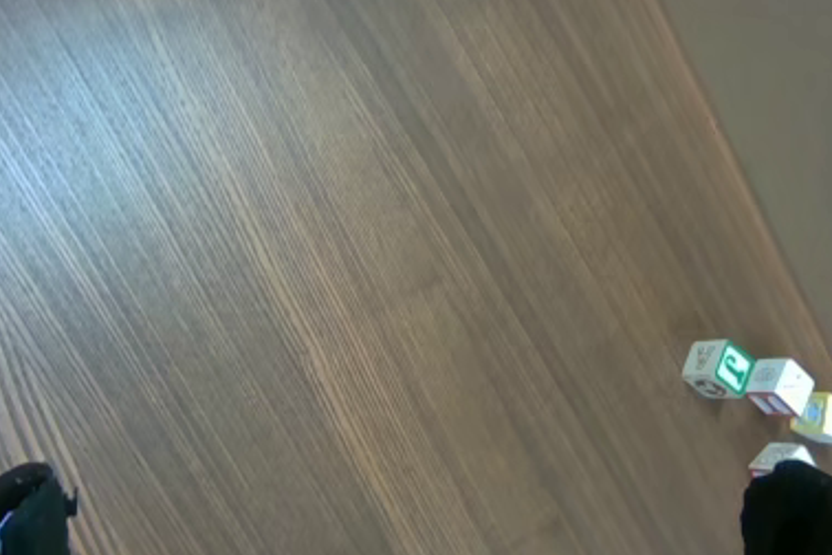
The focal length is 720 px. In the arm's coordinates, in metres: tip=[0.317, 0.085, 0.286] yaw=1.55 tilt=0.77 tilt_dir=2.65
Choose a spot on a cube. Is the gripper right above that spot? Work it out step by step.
Cube: at (716, 362)
Spot straight below the gripper: (175, 429)
Gap right in the picture ≈ 0.347 m
Gap up in the picture ≈ 0.045 m
Picture right, in the arm's axes = (cos(yaw), sin(yaw)) = (cos(1.55), sin(1.55)) = (0.021, 1.000)
Picture up, in the arm's axes = (-sin(yaw), cos(yaw)) = (-1.000, 0.021)
Move = gap right × picture right + gap up × picture up = 0.347 × (0.021, 1.000) + 0.045 × (-1.000, 0.021) = (-0.038, 0.348) m
Target = tip + move = (0.317, 0.085) + (-0.038, 0.348) = (0.279, 0.433) m
Distance to move = √((-0.038)² + 0.348²) = 0.350 m
Lined up (within 0.02 m)? 0.350 ≥ 0.02, so no
